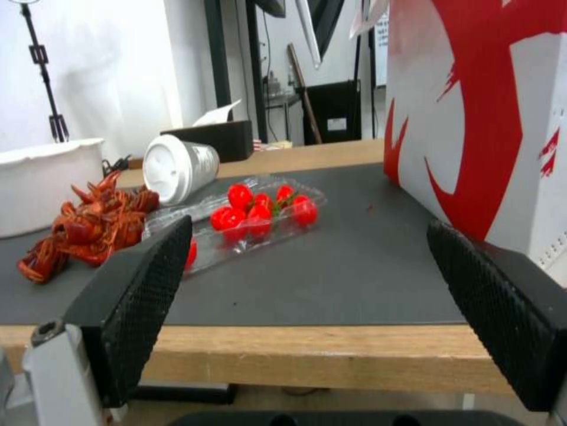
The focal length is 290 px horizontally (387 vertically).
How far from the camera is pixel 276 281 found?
0.880 ft

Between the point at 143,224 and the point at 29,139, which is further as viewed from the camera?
the point at 29,139

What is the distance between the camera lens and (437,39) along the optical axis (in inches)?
10.30

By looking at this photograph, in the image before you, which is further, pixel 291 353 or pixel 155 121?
pixel 155 121

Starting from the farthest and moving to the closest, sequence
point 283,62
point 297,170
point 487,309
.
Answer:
point 283,62 > point 297,170 > point 487,309

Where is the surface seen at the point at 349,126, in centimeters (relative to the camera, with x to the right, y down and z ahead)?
(61.1, -60.4, 270.3)

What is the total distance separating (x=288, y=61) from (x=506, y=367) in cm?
294.5

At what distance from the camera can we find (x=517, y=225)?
19.9 centimetres

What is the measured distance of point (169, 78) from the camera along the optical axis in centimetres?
83.8

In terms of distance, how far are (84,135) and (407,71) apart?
1.02 metres

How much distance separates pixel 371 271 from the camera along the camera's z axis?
0.26 meters

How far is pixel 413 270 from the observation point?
0.827 ft

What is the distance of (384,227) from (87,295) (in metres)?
0.31

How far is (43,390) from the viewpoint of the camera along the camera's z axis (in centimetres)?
6.0

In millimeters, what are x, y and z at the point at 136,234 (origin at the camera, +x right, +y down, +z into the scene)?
(-187, 21, 362)

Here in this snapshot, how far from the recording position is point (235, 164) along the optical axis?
0.75 m

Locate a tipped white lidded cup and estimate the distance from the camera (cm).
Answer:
(178, 166), 45.9 cm

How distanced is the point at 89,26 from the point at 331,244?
36.97 inches
